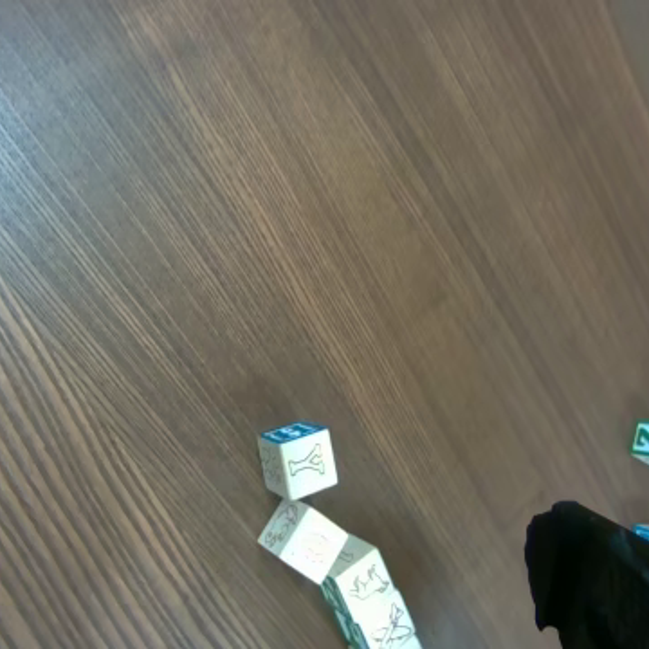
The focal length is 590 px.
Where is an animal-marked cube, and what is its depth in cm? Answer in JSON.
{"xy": [294, 447], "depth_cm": 29.6}
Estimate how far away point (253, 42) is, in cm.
32.6
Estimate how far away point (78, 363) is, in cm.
28.1
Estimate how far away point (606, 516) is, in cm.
44.8
